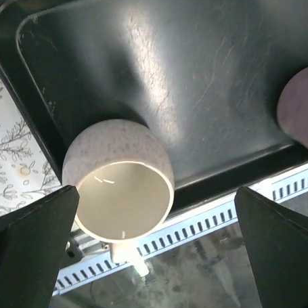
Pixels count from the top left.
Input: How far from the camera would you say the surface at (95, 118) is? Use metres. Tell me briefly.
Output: Roughly 0.257 metres.
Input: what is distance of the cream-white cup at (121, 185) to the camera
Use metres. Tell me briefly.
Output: That's 0.268 metres.
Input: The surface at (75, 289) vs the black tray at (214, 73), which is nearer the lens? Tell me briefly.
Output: The black tray at (214, 73), it seems.
